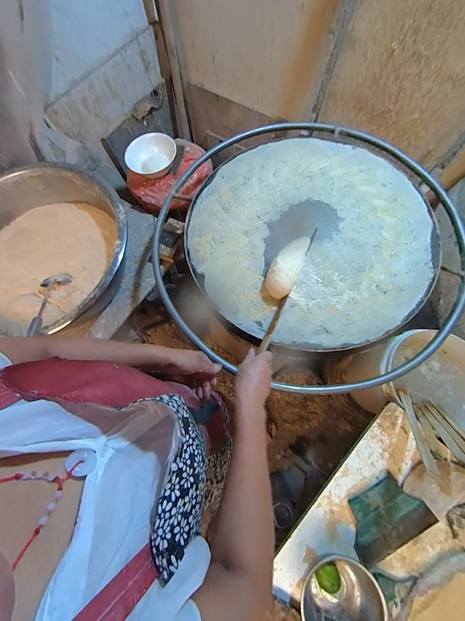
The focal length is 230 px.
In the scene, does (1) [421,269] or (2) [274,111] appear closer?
(1) [421,269]

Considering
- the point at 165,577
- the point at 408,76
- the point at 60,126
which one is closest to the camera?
the point at 165,577

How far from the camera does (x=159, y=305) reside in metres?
1.45

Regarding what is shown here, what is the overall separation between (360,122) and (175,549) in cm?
114.3

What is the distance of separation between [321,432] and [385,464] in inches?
31.83

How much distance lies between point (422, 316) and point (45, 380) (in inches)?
43.62

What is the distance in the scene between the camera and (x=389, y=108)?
72.2cm

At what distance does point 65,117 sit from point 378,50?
1.00 meters

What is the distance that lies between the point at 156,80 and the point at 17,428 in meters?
1.33

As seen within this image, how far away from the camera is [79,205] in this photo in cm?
85.3

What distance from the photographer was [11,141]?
753 millimetres

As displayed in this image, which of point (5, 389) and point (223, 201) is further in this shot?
point (223, 201)

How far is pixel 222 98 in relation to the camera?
978 mm

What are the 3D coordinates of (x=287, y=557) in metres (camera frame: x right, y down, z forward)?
(0.127, 0.570, 0.536)

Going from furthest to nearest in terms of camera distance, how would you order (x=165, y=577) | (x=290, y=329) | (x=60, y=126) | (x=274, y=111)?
(x=274, y=111) > (x=60, y=126) > (x=290, y=329) > (x=165, y=577)

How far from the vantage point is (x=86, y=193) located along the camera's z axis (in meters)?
0.81

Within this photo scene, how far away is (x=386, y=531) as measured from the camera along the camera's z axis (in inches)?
21.01

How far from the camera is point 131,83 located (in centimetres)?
92.7

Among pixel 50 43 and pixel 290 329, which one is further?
pixel 50 43

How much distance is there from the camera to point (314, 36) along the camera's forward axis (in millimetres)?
710

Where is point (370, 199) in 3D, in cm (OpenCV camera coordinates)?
(37.3, -30.0, 62.8)

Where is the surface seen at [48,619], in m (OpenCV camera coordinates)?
(-0.105, 0.175, 0.132)

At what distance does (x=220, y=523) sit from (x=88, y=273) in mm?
763
